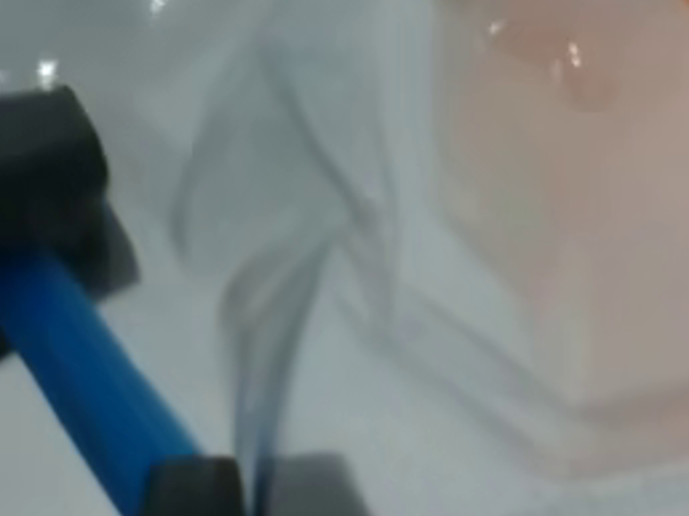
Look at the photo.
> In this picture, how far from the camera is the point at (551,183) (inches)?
About 10.4 in
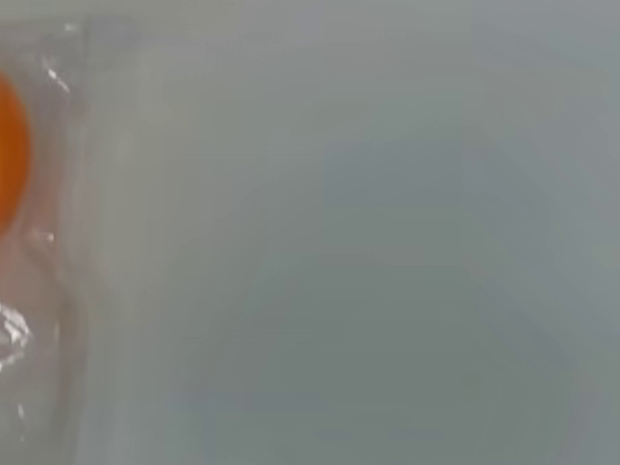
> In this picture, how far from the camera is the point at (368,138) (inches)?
About 20.4 in
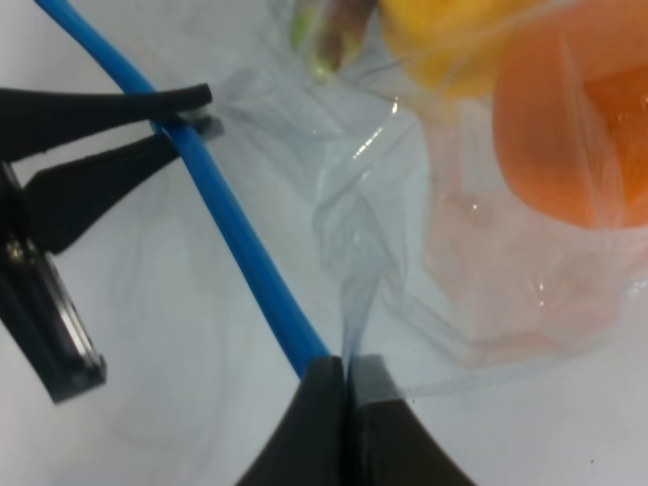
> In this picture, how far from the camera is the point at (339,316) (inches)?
About 11.7 in
